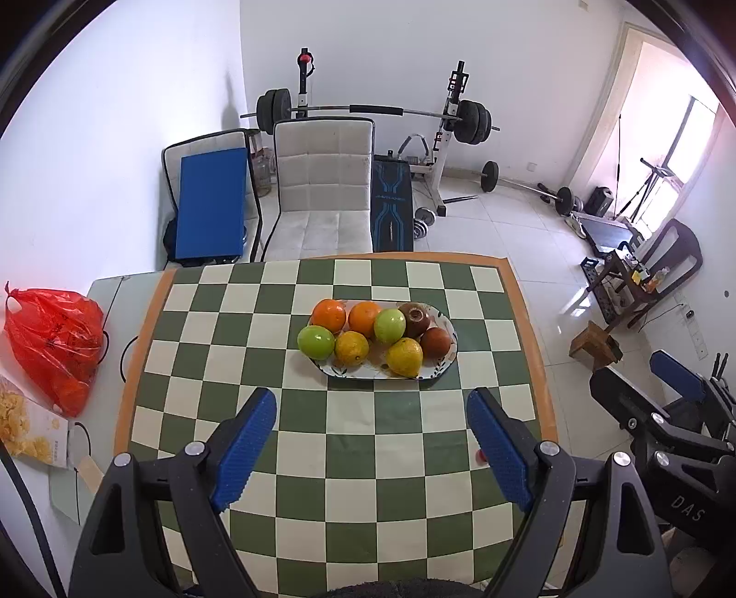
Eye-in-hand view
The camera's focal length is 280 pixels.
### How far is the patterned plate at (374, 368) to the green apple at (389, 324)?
9.2 cm.

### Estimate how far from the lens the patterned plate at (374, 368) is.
49.7 cm.

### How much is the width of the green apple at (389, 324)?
5.2 cm.

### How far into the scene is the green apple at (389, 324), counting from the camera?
45.8 cm.

